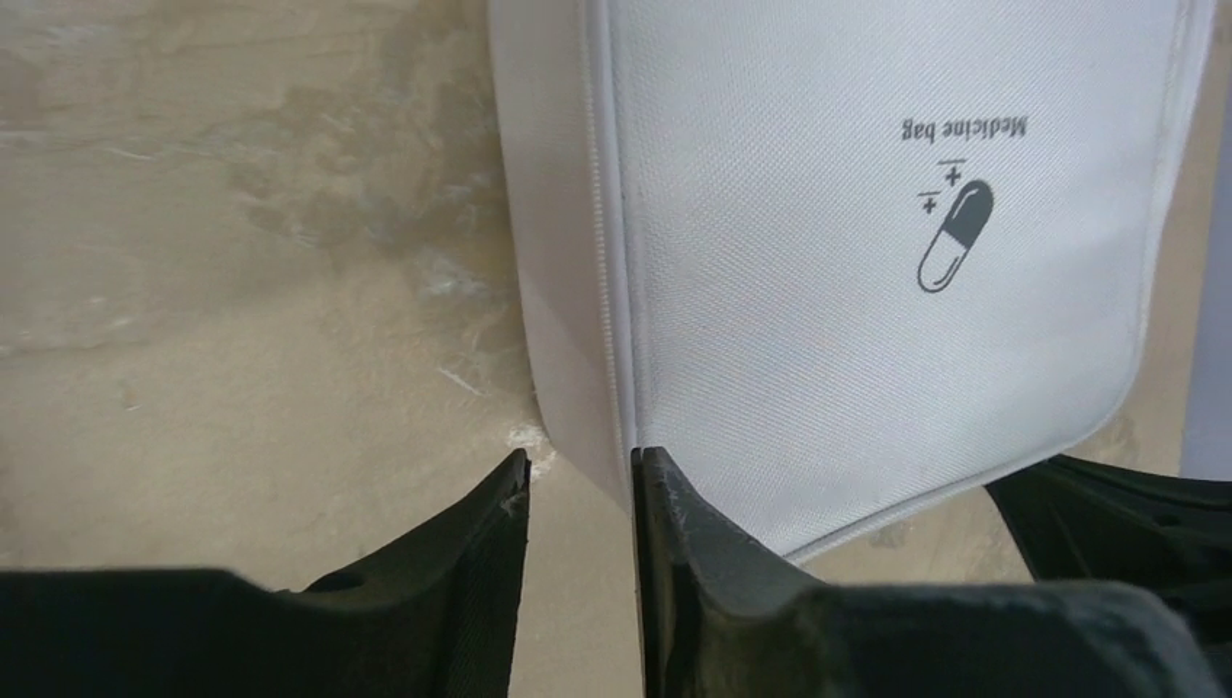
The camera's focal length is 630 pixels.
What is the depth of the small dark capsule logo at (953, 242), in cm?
21.3
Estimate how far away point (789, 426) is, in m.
0.19
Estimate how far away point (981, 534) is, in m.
0.42
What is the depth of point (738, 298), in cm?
17.6
